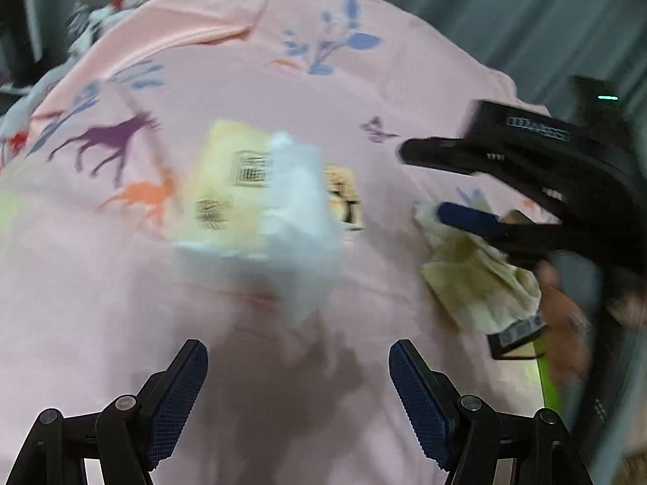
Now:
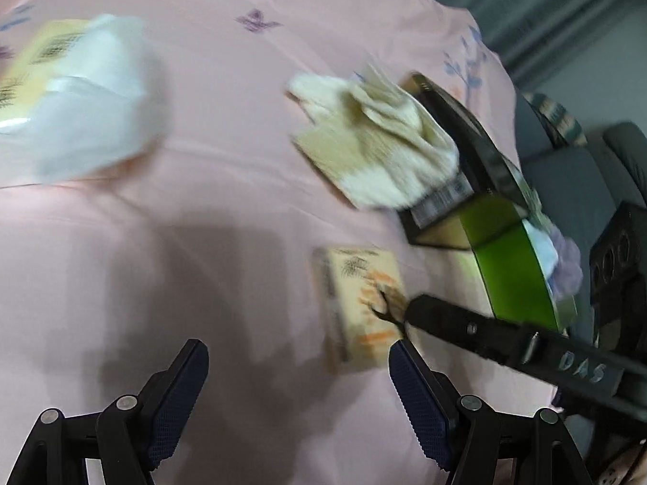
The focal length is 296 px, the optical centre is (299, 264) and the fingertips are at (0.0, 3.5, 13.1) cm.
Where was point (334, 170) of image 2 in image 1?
[450, 302]
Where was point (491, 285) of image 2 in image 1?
[547, 388]
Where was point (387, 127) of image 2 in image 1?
[493, 269]
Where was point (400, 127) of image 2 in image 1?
[502, 270]
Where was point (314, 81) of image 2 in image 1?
[434, 211]
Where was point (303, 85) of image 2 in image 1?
[426, 215]
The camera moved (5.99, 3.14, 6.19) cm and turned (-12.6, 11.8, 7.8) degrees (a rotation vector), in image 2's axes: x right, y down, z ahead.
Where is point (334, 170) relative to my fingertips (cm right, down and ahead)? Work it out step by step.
In image 1: (450, 302)
Lens distortion: too large to triangulate
Estimated depth ≈ 20.7 cm
Right of the camera ≈ 2.6 cm
Down from the camera ≈ -6.8 cm
From the fingertips = (right, down, depth) − fingertips = (2.6, -6.8, 20.7) − (0.0, 3.5, 13.1) = (2.6, -10.3, 7.6) cm
Would the fingertips close on that exact spot? no
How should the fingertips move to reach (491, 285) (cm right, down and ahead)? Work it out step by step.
In image 1: (547, 388)
Lens distortion: too large to triangulate
Estimated depth ≈ 28.2 cm
Right of the camera ≈ 21.6 cm
Down from the camera ≈ 2.4 cm
From the fingertips = (right, down, depth) − fingertips = (21.6, 2.4, 28.2) − (0.0, 3.5, 13.1) = (21.6, -1.1, 15.1) cm
Would the fingertips close on that exact spot? no
